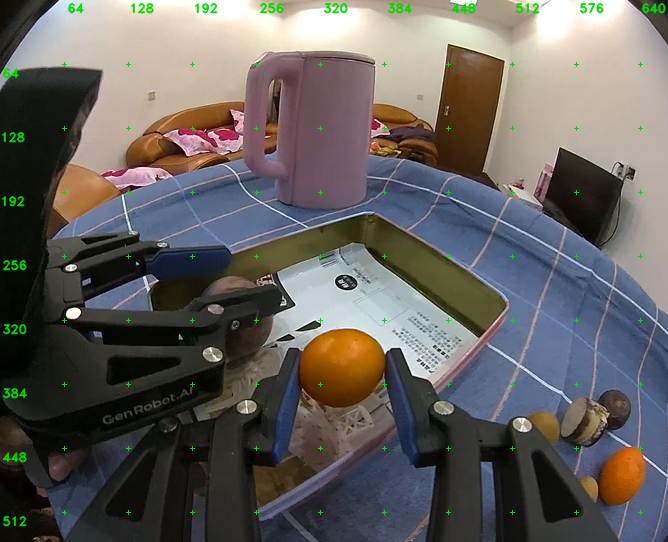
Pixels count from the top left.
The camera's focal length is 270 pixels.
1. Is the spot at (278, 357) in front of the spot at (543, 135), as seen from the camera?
Yes
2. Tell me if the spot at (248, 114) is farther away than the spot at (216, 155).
No
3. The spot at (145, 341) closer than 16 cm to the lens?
Yes
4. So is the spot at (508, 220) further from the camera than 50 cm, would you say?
No
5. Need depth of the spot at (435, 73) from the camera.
300.1 cm, roughly.
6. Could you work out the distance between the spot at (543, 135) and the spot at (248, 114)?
Roughly 289.8 cm in a straight line.
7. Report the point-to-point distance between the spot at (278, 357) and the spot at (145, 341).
It's about 10.0 cm.
